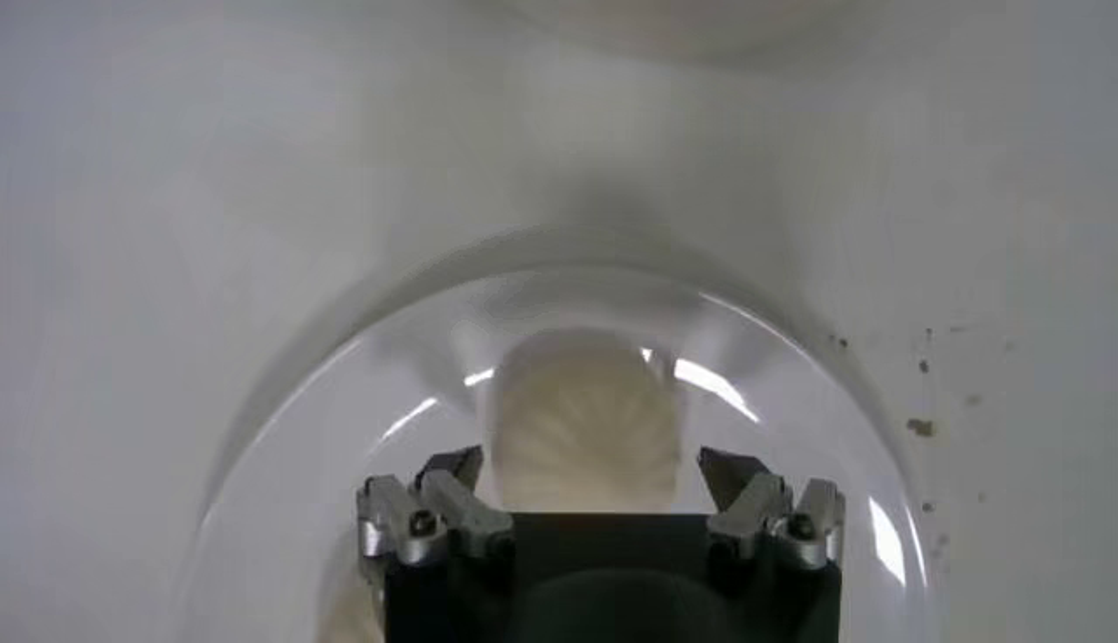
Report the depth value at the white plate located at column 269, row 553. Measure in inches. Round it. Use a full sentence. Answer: Looking through the camera, the white plate located at column 269, row 553 is about 9 inches away.
